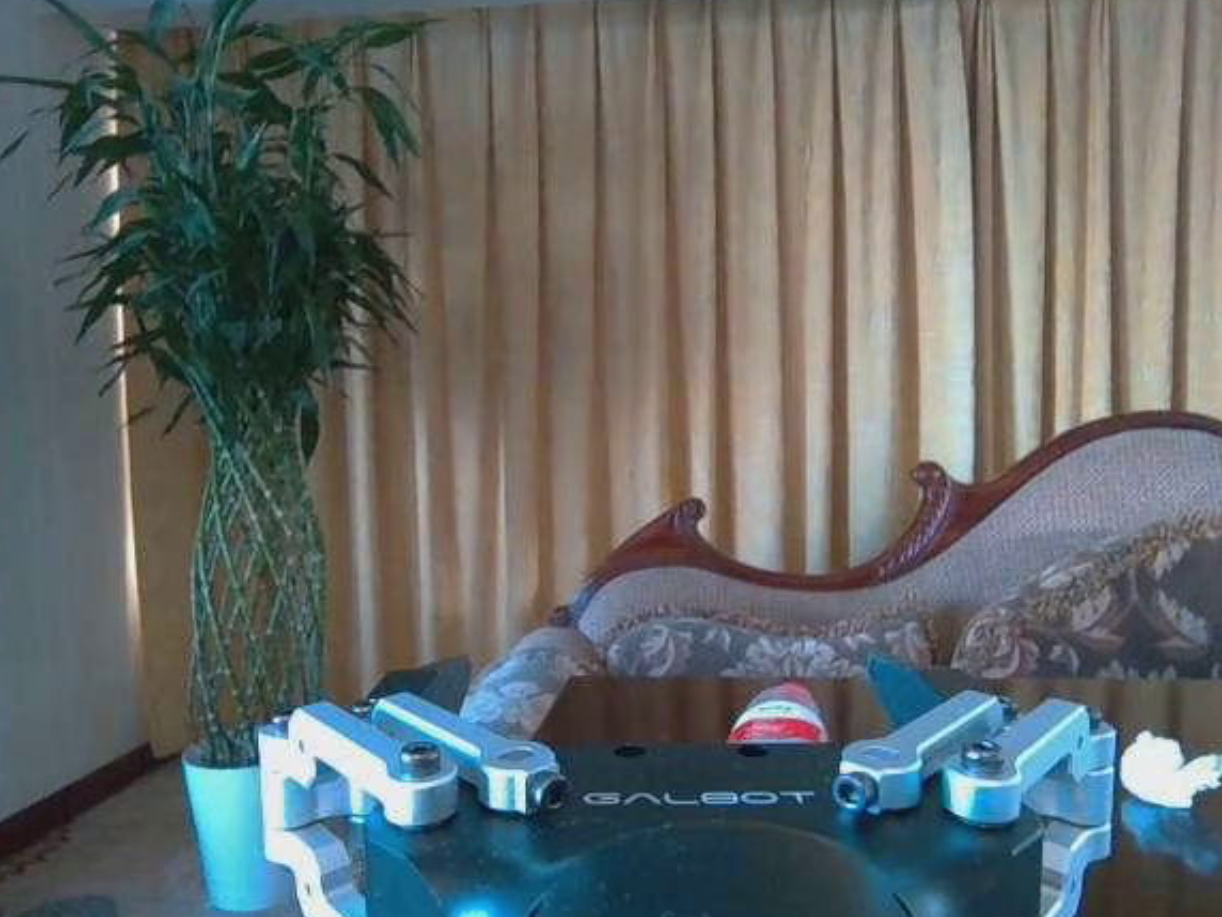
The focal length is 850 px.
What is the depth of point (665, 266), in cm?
254.9
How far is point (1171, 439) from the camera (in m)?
1.901
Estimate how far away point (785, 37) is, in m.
2.481
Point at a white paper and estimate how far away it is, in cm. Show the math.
Pixel: (1178, 768)
Opposite edges: (1166, 806), (1182, 751)
Size in the image = √((1182 - 1166)² + (806 - 751)²) = 57 px
Physical size ≈ 3.8 cm
Depth = focal length × physical size / size in the image = 850 × 3.8 / 57 = 56.7 cm
